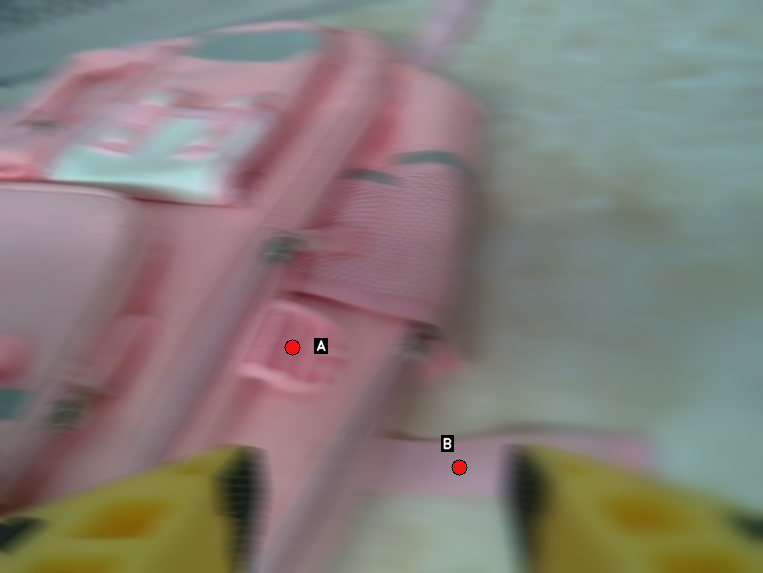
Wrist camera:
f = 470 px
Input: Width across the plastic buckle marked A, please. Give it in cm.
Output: 4.1
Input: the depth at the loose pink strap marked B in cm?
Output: 23.0
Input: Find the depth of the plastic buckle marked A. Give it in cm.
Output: 18.9
